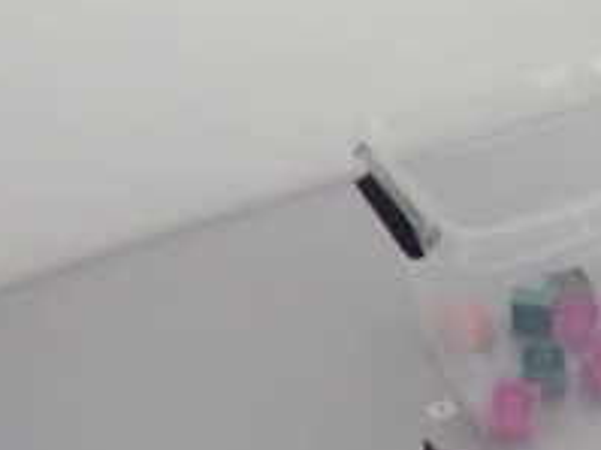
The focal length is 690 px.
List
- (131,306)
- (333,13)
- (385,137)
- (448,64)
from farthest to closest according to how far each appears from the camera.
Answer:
(448,64) → (333,13) → (131,306) → (385,137)

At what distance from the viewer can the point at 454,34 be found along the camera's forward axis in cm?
74.4

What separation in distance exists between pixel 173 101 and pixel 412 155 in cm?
33.4

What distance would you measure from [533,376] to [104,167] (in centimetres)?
51.7

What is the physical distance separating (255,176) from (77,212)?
20.4cm

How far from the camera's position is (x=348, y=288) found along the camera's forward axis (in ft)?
1.97

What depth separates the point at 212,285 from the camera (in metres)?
0.66

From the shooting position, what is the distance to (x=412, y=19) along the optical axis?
0.73 m

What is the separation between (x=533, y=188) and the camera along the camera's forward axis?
489 mm

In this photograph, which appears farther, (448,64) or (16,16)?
(448,64)

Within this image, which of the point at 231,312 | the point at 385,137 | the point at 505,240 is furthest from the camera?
the point at 231,312

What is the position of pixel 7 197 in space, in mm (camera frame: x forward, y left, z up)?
(711, 323, 35)

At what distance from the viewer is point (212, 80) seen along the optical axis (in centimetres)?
70.9

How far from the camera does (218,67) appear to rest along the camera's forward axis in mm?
704

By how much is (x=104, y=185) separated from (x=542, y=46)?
53.8cm

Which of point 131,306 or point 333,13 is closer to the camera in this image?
point 131,306

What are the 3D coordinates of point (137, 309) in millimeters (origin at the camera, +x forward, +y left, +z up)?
(649, 158, -82)

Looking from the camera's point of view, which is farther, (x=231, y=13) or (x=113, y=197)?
(x=113, y=197)

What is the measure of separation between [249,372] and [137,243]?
0.971 ft

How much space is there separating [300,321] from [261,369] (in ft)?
0.21

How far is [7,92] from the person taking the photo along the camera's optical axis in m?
0.66

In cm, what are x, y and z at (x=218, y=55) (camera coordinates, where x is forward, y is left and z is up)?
(70.0, 8.2, 17.8)

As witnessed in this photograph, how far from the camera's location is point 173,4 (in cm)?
66.6
